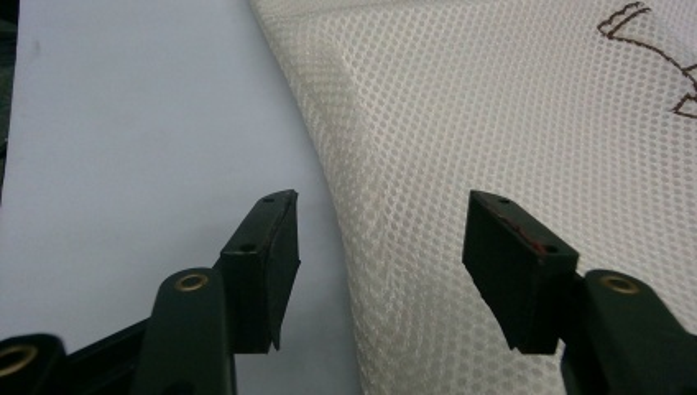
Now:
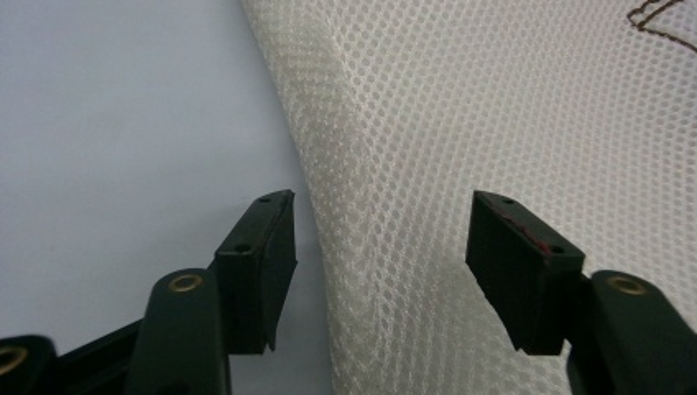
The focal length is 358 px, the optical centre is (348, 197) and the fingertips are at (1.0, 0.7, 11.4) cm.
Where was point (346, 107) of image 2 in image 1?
[356, 110]
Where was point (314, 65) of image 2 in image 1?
[328, 78]
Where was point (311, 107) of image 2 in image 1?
[327, 113]
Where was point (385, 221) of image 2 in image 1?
[397, 221]
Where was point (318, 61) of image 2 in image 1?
[331, 76]
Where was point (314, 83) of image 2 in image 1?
[329, 93]
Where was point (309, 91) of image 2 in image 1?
[325, 100]
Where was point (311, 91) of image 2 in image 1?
[326, 100]
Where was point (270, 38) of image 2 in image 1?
[290, 60]
